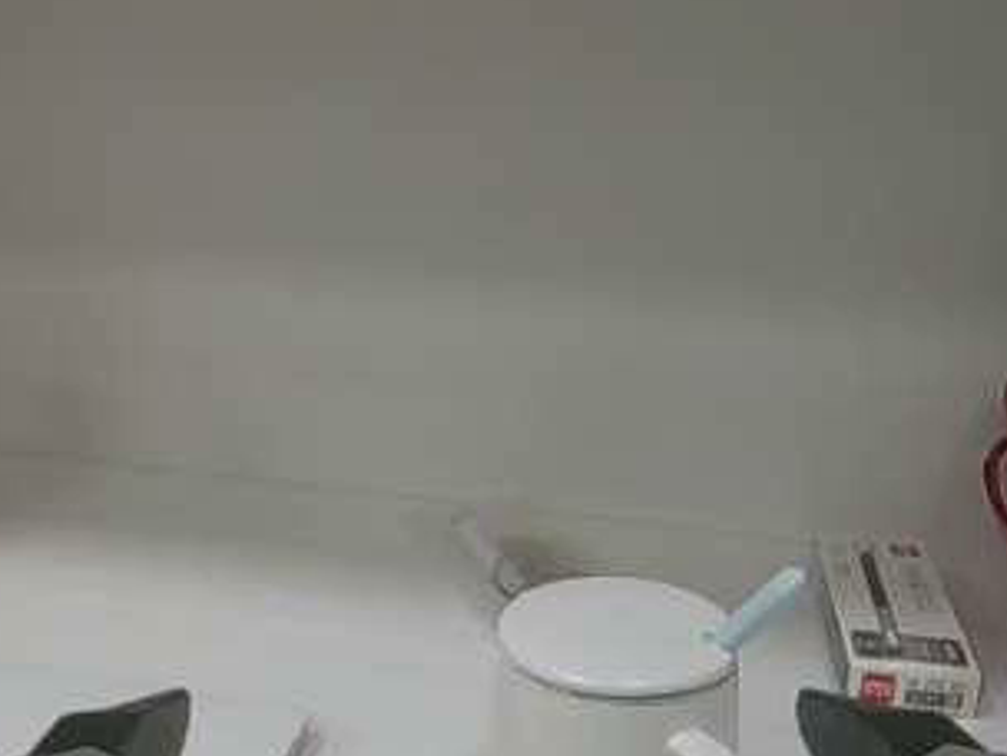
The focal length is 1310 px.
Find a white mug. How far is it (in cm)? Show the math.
Pixel: (617, 694)
Edges: (498, 702), (737, 702)
Span in the image = 737 - 498 = 239 px
Actual span ~ 8.0 cm
Distance from the camera = focal length * actual span / span in the image = 1310 * 8.0 / 239 = 43.8 cm
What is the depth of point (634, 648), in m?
0.44
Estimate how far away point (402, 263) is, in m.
0.77
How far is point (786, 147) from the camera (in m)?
0.69
